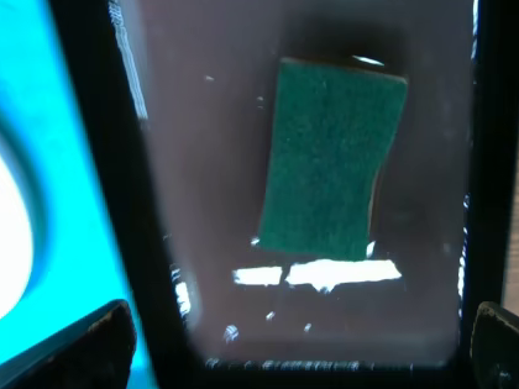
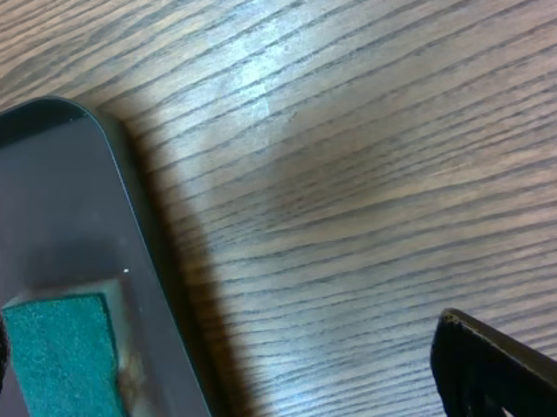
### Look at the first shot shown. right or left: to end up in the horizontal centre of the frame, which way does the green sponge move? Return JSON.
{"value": "left"}

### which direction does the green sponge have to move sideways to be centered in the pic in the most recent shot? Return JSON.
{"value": "right"}

